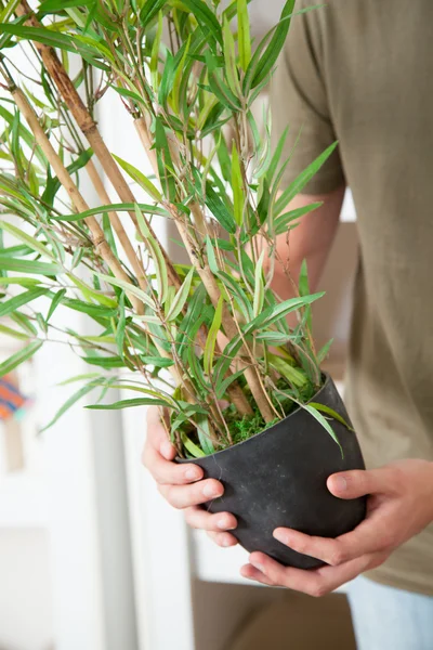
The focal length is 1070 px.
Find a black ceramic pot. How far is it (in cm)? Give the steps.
Position in the image: (288, 481)
Endpoints: (236, 535), (346, 414)
Size in pixels = sqrt((346 - 236)**2 + (535 - 414)**2) = 164 px
Actual size ~ 14.8 cm
Depth = focal length * actual size / size in pixels = 1070 * 14.8 / 164 = 96.6 cm
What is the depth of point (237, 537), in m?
1.02
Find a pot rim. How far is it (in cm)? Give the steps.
Position in the image: (264, 430)
Endpoints: (180, 463), (332, 381)
Size in pixels = sqrt((332 - 180)**2 + (463 - 381)**2) = 173 px
Actual size ~ 16.1 cm
Depth = focal length * actual size / size in pixels = 1070 * 16.1 / 173 = 99.6 cm
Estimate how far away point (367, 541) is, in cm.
100.0
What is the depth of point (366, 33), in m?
1.18
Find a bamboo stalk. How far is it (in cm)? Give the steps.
Position in the image: (201, 232)
Endpoints: (143, 117), (249, 414)
Size in pixels = sqrt((249 - 143)**2 + (414 - 117)**2) = 315 px
Actual size ~ 29.5 cm
Depth = focal length * actual size / size in pixels = 1070 * 29.5 / 315 = 100.2 cm
